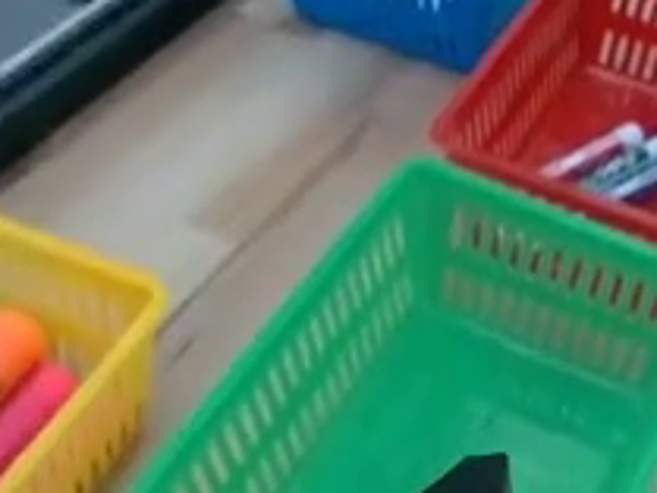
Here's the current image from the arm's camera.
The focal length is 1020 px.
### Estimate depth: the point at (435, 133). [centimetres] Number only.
34.6

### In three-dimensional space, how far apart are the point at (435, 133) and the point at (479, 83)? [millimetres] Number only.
36

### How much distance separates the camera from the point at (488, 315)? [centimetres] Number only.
35.0

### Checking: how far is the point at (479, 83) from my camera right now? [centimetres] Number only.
36.8

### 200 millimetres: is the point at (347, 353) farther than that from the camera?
Yes

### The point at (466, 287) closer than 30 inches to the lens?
Yes

